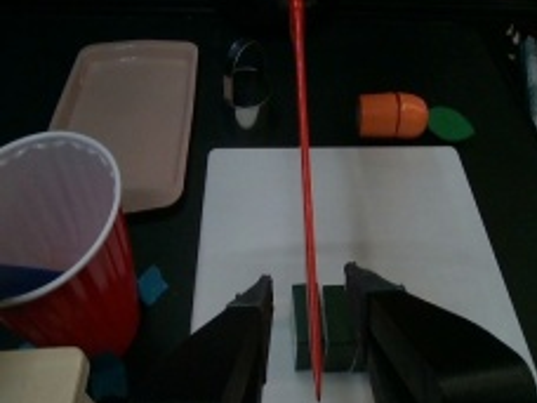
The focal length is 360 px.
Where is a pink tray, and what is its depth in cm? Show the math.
Position in the image: (137, 97)
Opposite edges: (54, 114), (190, 131)
Size in pixels = sqrt((190 - 54)^2 + (131 - 114)^2) = 137 px
True size: about 15.4 cm
Depth = focal length * true size / size in pixels = 360 * 15.4 / 137 = 40.5 cm
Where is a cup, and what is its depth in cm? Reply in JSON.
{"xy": [62, 215], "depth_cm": 27.2}
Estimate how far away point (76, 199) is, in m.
0.269
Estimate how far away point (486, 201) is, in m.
0.394
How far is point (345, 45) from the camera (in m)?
0.524
